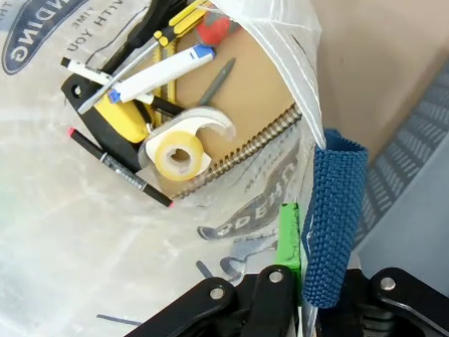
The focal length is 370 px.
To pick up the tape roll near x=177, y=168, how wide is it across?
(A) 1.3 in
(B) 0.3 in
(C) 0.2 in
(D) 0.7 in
(A)

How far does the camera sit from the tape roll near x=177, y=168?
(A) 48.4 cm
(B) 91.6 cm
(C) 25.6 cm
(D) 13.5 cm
(C)

